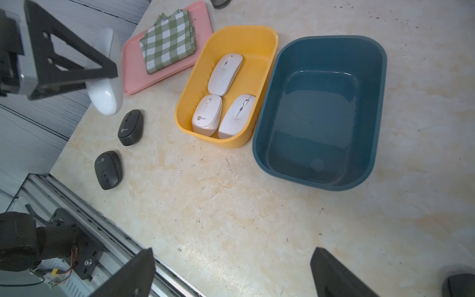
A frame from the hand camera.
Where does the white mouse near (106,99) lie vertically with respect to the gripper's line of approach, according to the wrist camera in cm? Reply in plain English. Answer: A correction of 5.3 cm up.
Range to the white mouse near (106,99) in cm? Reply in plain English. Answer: Somewhere near 21.7 cm.
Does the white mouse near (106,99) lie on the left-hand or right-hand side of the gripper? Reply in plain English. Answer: Looks like left.
